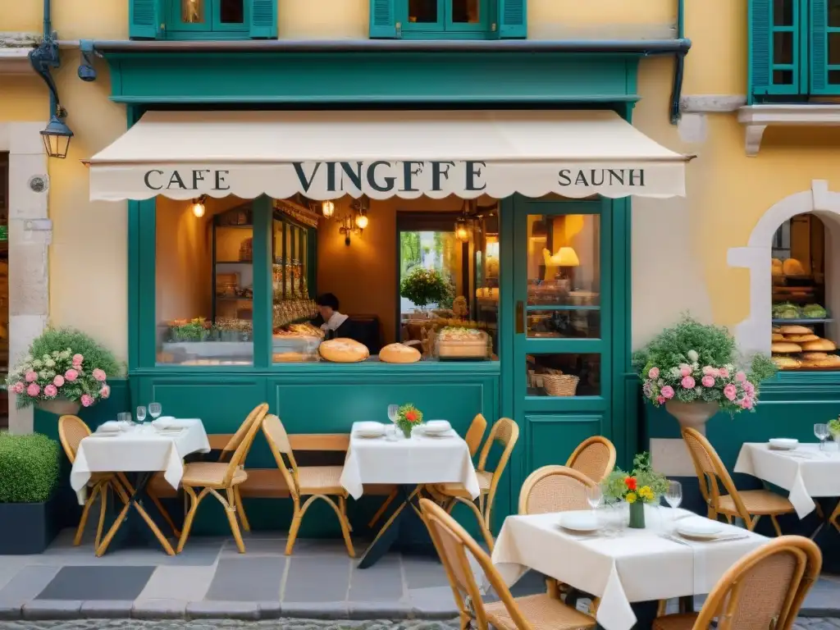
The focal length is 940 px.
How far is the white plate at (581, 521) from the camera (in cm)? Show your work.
Endpoints: (558, 522), (599, 521)
Real span ≈ 20.3 cm
Apparent span = √((599 − 558)² + (522 − 521)²) = 41 px
Depth = focal length × real span / apparent span = 940 × 20.3 / 41 = 465.4 cm
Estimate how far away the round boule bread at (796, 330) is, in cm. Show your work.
Endpoints: (779, 329), (812, 329)
Real span ≈ 29.3 cm
Apparent span = 812 − 779 = 33 px
Depth = focal length × real span / apparent span = 940 × 29.3 / 33 = 834.6 cm
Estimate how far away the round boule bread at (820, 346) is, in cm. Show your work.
Endpoints: (800, 345), (836, 346)
Real span ≈ 31.2 cm
Apparent span = √((836 − 800)² + (346 − 345)²) = 36 px
Depth = focal length × real span / apparent span = 940 × 31.2 / 36 = 814.7 cm
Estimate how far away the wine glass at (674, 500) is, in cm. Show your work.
Endpoints: (680, 483), (672, 520)
Real span ≈ 19.8 cm
Apparent span = √((680 − 672)² + (520 − 483)²) = 38 px
Depth = focal length × real span / apparent span = 940 × 19.8 / 38 = 489.8 cm
